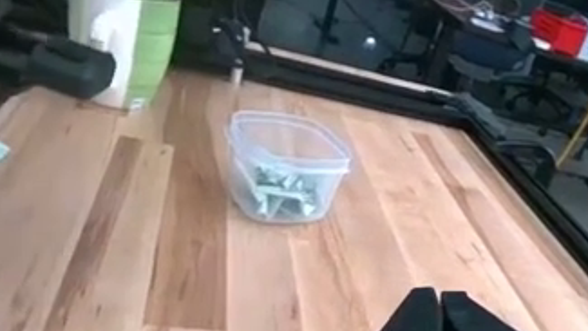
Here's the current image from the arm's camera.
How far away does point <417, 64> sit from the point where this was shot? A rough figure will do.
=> 315 cm.
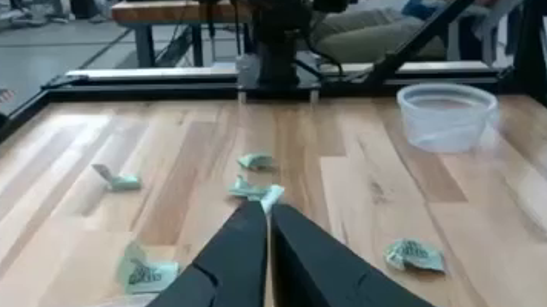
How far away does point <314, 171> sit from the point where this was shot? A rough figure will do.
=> 55 cm.
